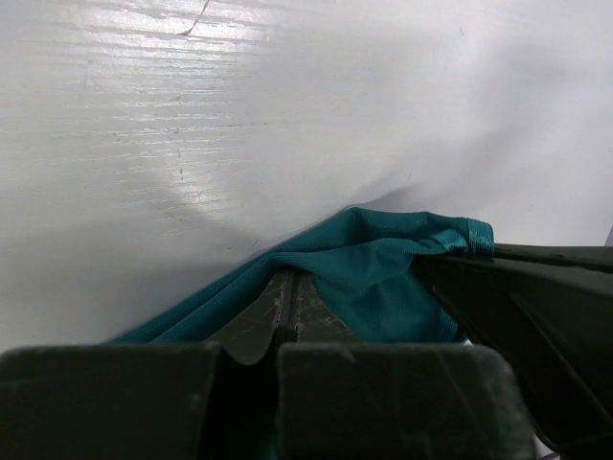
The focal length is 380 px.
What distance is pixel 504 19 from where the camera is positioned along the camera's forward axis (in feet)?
0.604

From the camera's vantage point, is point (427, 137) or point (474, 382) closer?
point (474, 382)

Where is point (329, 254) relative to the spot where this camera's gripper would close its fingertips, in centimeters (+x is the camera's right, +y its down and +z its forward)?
(1.4, -0.8, 0.5)

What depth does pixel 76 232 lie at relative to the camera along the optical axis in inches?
3.95

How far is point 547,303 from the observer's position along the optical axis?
0.409ft

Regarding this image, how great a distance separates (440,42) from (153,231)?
5.57 inches

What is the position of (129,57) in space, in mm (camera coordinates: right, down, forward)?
(-45, -45, 94)

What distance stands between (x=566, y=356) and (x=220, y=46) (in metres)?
0.147

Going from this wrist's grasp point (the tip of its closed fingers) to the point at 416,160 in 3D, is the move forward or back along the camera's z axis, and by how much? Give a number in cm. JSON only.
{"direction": "forward", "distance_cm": 3.1}

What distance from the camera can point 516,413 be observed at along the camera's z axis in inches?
1.16

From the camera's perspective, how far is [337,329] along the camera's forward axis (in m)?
0.084

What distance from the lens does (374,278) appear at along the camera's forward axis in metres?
0.162

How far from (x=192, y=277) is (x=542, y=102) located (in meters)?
0.245

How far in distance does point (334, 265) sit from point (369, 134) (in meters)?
0.056

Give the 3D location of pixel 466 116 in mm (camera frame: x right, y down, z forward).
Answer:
(82, -62, 194)

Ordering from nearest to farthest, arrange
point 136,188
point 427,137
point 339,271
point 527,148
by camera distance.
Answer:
point 136,188, point 339,271, point 427,137, point 527,148

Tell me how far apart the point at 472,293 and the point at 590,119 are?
0.860 ft

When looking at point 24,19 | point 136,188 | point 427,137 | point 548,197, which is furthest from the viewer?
point 548,197

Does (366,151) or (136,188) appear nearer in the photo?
(136,188)

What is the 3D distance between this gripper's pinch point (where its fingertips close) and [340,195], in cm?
3.9

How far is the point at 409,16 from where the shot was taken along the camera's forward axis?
0.478ft

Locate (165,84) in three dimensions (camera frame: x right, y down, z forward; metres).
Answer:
(-0.039, -0.041, 0.101)

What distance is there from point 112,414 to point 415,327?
163mm

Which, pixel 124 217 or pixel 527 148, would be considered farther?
pixel 527 148

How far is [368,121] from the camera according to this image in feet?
0.499

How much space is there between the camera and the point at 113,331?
117 mm

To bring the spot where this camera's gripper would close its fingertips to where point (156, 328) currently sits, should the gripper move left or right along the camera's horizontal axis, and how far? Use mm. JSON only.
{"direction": "left", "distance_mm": 45}
